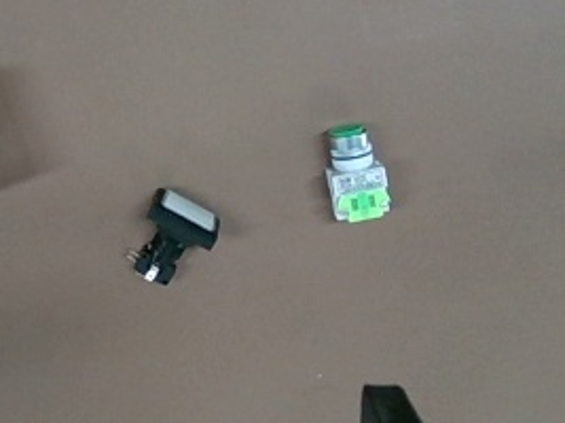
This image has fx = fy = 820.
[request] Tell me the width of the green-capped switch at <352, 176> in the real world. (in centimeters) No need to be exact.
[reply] 4 cm
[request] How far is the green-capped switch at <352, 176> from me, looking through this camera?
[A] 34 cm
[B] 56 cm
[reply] B
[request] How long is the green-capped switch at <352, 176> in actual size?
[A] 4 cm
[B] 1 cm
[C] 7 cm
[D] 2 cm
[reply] C
